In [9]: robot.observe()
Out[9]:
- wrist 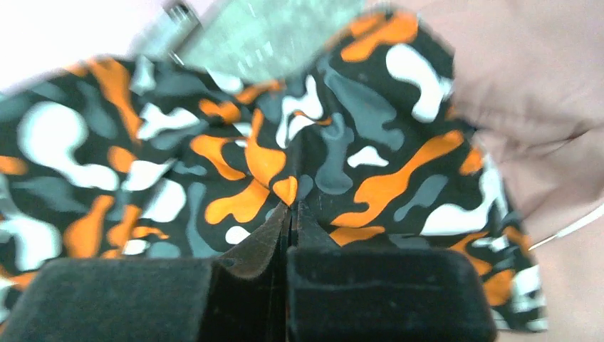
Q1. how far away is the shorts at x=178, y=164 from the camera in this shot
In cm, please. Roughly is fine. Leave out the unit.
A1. 21

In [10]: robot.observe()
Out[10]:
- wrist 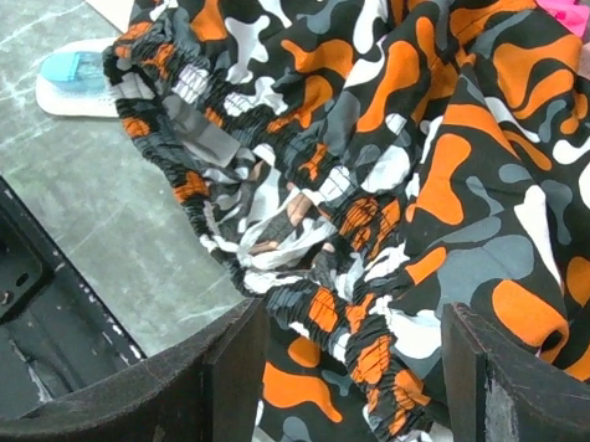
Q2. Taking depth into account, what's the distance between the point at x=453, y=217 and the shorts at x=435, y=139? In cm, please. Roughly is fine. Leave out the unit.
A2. 4

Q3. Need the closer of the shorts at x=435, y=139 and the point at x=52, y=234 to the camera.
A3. shorts at x=435, y=139

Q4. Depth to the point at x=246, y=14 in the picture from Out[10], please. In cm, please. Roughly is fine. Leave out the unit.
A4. 33

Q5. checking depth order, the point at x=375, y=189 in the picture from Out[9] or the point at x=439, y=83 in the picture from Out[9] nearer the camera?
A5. point at x=439, y=83 in the picture from Out[9]

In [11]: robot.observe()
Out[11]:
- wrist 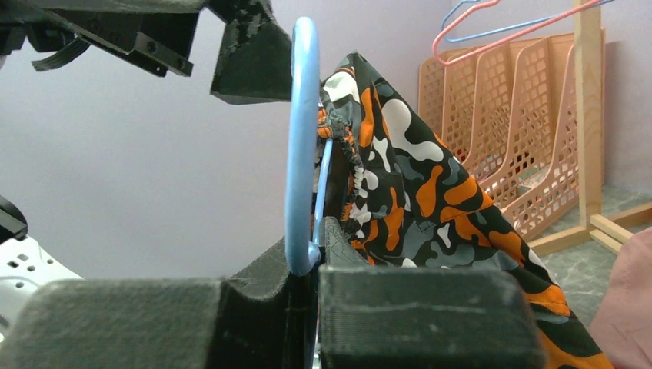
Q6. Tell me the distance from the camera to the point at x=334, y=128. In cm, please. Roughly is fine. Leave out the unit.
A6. 19

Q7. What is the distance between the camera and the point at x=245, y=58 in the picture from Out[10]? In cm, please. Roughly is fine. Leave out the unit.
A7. 34

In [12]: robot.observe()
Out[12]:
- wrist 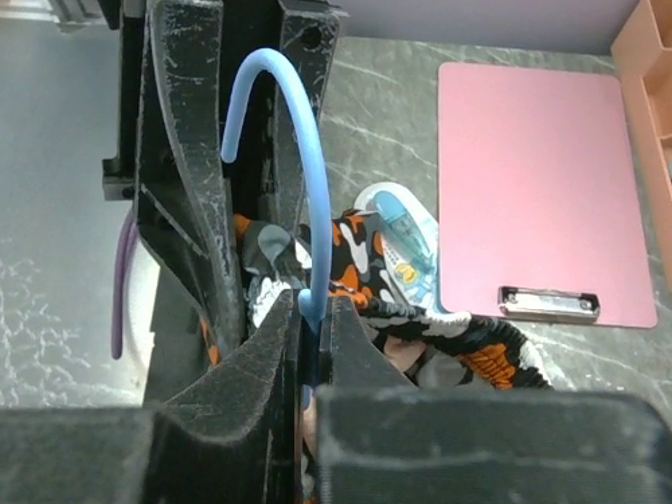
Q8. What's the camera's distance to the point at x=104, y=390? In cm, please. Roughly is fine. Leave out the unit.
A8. 54

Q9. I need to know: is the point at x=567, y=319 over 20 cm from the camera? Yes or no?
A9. yes

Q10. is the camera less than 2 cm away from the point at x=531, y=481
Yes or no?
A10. no

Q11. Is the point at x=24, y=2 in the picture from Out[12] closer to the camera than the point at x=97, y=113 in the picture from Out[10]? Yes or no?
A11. no

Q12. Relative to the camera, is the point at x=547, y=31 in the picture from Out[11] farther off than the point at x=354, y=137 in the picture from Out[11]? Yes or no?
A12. yes

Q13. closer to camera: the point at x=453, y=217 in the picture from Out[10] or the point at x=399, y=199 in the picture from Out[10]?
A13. point at x=453, y=217 in the picture from Out[10]

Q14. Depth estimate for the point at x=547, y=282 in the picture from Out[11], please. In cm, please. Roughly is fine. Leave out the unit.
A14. 27

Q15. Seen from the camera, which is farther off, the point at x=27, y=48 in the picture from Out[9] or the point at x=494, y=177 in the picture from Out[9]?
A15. point at x=27, y=48 in the picture from Out[9]

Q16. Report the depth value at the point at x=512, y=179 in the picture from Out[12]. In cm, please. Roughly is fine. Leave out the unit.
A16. 63

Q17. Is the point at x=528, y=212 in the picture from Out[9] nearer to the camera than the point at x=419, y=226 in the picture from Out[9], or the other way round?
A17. point at x=419, y=226 in the picture from Out[9]

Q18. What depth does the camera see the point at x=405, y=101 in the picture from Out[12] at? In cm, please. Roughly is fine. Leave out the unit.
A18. 67

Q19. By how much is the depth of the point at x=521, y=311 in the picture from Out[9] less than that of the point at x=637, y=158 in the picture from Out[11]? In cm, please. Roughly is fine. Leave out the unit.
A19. 36

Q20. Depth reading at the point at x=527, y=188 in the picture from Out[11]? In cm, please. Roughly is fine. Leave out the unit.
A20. 61

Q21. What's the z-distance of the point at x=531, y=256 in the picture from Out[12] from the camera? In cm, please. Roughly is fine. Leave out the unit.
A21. 60

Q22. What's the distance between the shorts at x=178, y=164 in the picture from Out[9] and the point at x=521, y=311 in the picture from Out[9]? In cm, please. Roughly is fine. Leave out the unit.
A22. 24

